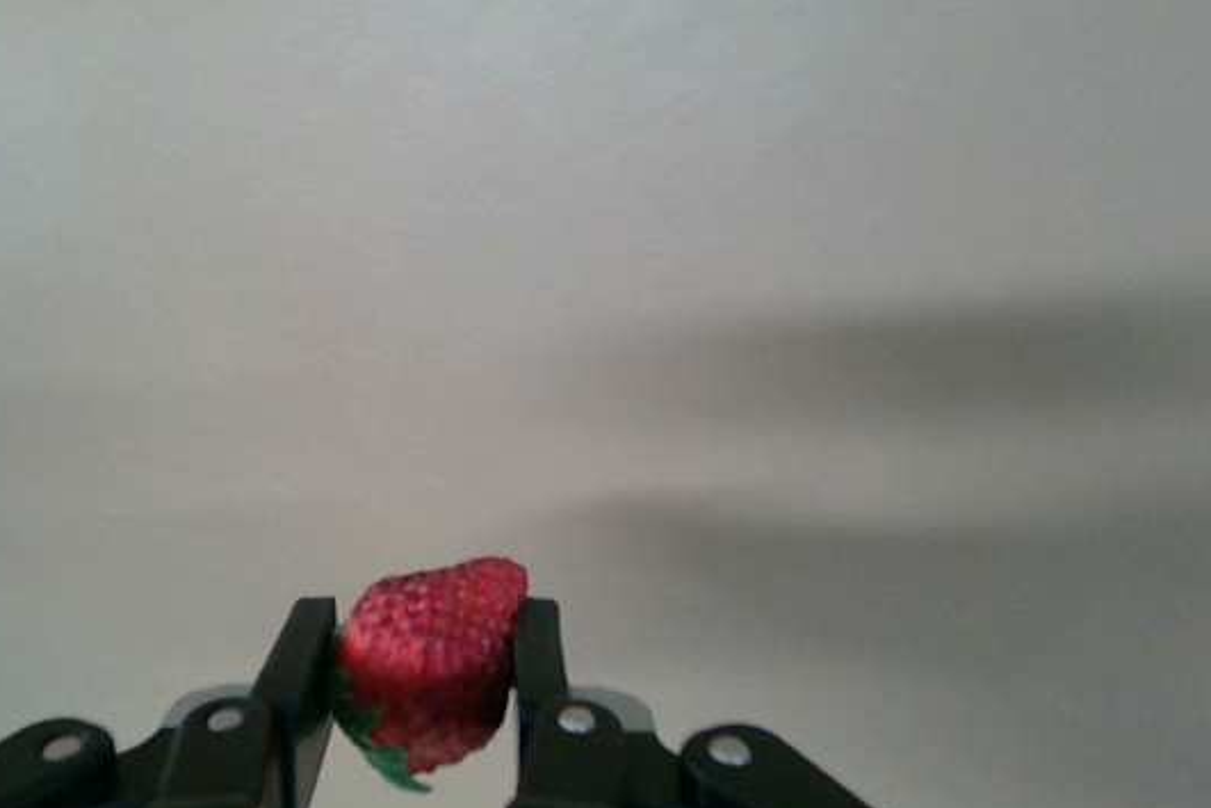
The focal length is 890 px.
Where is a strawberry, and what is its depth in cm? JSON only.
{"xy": [423, 647], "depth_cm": 13.5}
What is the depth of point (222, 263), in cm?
28.2
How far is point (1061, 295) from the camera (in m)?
0.216
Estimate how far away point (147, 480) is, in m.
0.307
